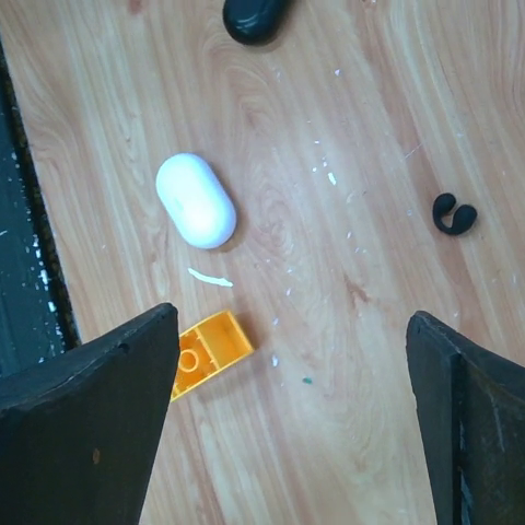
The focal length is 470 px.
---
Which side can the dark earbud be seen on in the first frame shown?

right

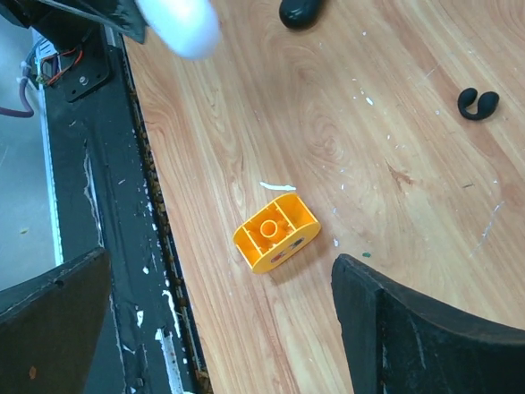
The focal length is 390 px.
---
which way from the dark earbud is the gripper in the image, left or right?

left

